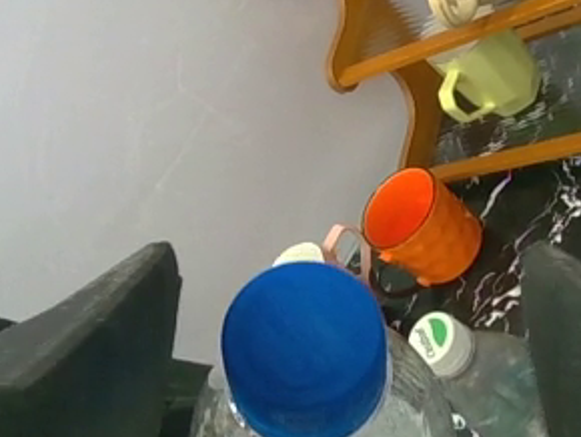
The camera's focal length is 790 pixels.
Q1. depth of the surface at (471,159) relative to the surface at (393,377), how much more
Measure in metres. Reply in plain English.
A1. Just about 0.635 meters.

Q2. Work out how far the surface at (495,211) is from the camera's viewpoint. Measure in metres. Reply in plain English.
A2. 0.762 meters, roughly.

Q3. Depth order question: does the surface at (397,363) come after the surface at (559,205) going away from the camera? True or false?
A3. False.

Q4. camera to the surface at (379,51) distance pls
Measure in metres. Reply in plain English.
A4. Its depth is about 0.783 meters.

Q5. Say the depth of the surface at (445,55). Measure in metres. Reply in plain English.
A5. It's about 0.711 meters away.

